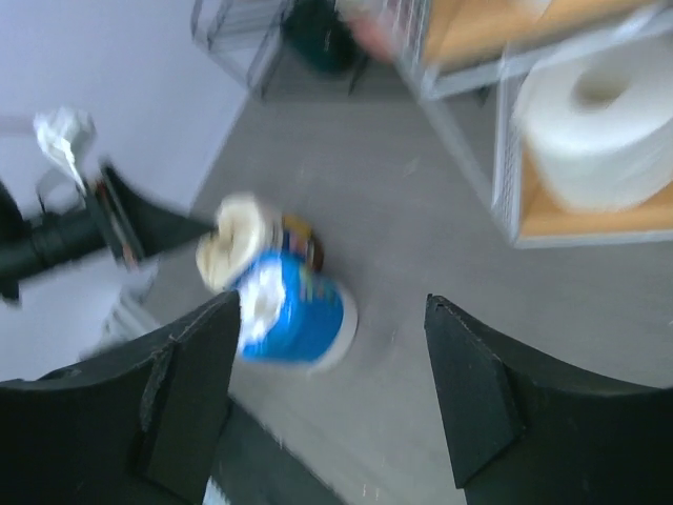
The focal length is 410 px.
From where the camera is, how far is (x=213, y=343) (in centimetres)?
11.7

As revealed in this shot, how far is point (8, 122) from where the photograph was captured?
1.985ft

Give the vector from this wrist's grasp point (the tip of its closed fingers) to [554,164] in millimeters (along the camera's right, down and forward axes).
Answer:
(172, -86, 170)

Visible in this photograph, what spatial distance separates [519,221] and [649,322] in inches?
5.37

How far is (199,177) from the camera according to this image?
778 mm

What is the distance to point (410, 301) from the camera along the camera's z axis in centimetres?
45.4

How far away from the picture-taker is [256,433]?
1.687 feet

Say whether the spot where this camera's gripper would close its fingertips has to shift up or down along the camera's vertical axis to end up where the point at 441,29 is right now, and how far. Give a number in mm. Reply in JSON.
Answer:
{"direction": "up", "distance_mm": 137}

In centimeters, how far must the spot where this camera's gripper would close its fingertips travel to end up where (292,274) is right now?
27.0

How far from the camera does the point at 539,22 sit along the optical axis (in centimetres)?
19.0

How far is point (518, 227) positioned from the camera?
40.5 centimetres

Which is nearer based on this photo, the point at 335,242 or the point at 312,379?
the point at 312,379

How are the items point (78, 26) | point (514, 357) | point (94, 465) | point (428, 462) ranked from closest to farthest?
point (94, 465) < point (514, 357) < point (428, 462) < point (78, 26)

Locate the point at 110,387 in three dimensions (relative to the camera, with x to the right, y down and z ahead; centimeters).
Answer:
(-3.7, 2.2, 6.6)

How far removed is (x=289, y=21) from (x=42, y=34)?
365 millimetres

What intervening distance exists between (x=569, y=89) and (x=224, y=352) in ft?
1.05

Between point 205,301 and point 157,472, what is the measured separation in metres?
0.59

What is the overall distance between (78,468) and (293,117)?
2.169ft

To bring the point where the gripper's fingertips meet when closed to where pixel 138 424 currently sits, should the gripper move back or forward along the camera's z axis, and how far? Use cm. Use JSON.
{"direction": "back", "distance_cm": 7.5}

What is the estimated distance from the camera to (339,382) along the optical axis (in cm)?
47.2

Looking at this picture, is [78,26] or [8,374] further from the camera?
[8,374]

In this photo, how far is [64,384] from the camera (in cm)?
6.3

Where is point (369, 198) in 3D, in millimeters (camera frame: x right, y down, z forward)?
(41, -69, 531)

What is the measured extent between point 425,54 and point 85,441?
227 millimetres

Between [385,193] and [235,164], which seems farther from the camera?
[235,164]

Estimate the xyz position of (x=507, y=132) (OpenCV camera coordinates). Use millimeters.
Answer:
(184, -130, 445)

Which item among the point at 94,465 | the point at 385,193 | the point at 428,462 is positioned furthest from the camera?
the point at 385,193
